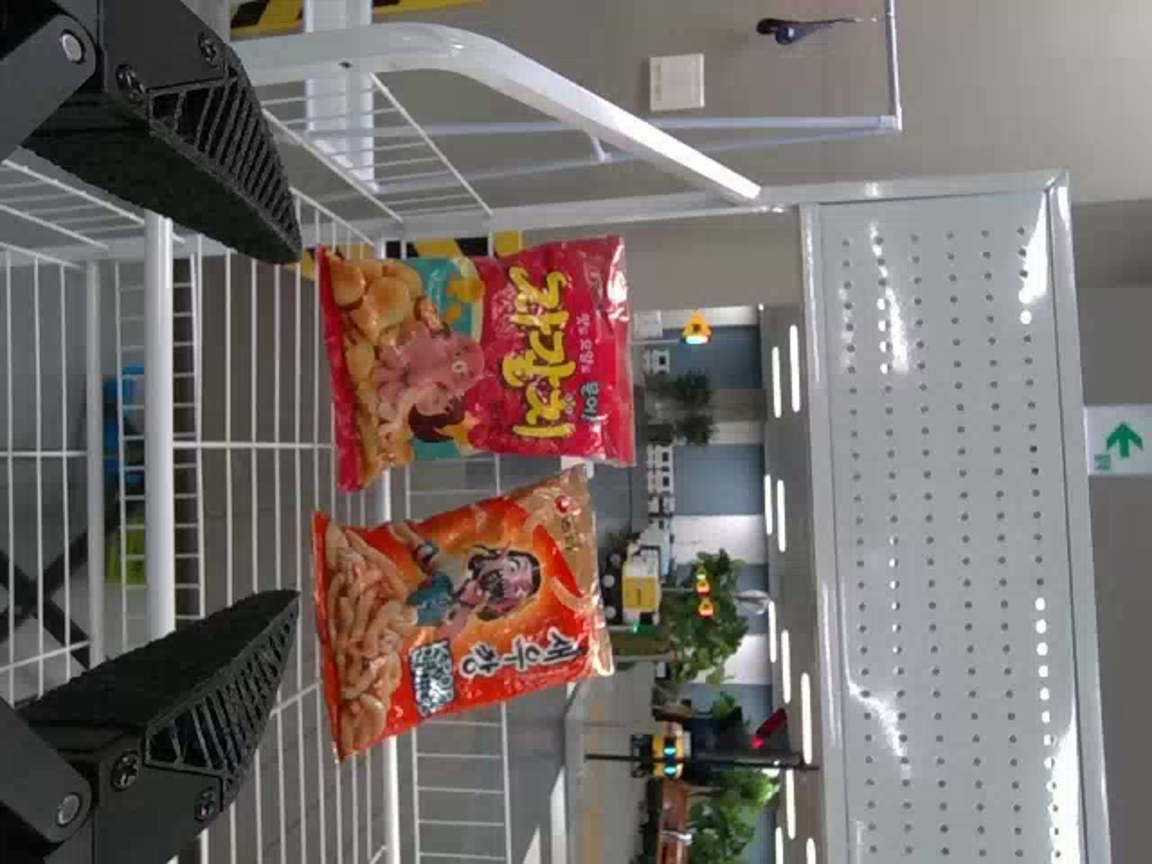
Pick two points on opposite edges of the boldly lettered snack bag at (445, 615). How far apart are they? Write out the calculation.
Actual size ≈ 20.0 cm
Opposite edges: (320, 639), (596, 587)
Size in the image = √((596 - 320)² + (639 - 587)²) = 281 px
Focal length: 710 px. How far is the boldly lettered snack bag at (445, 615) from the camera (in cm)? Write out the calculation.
Distance = focal length · actual size / size in the image = 710 · 20.0 / 281 = 50.5 cm
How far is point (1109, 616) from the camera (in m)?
2.21
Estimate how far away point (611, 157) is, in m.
1.44
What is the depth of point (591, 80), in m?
1.58
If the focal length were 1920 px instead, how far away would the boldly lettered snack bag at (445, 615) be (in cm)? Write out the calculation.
Distance = focal length · actual size / size in the image = 1920 · 20.0 / 281 = 136.7 cm
